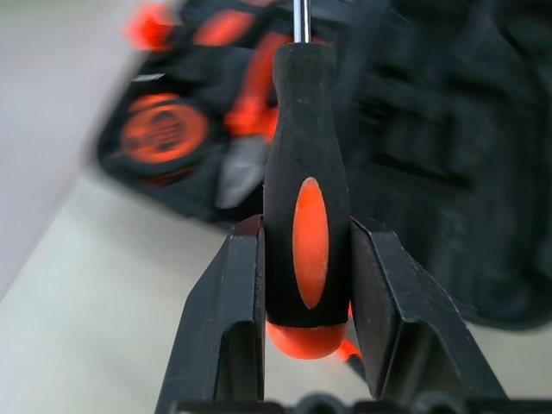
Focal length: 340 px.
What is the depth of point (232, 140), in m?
0.207
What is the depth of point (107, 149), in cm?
21.2
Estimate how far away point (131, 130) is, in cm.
21.4
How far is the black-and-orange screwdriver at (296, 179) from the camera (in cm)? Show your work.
True span: about 2.0 cm
Edge pixels: (265, 180), (345, 178)
Span in the image = sqrt((345 - 265)^2 + (180 - 178)^2) = 80 px
Depth = focal length * true span / span in the image = 340 * 2.0 / 80 = 8.5 cm
